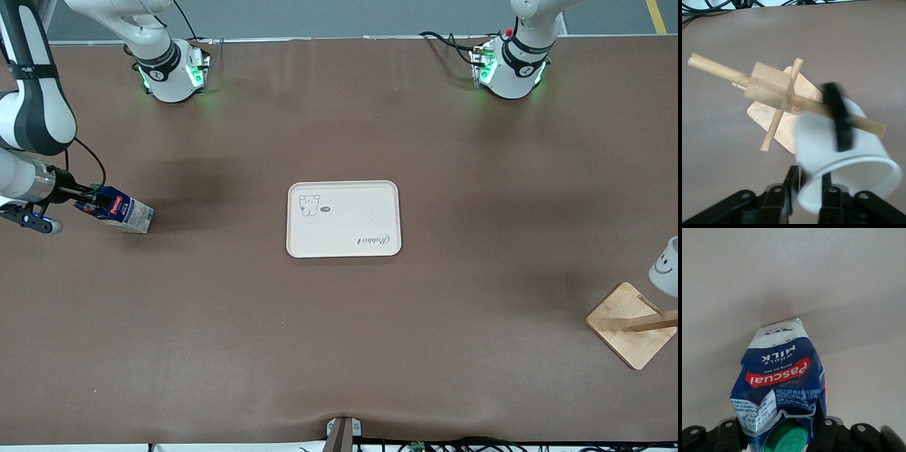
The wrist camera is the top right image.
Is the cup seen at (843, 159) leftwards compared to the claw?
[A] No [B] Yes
A
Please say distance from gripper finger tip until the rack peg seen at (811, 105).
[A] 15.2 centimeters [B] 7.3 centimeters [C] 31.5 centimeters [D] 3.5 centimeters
B
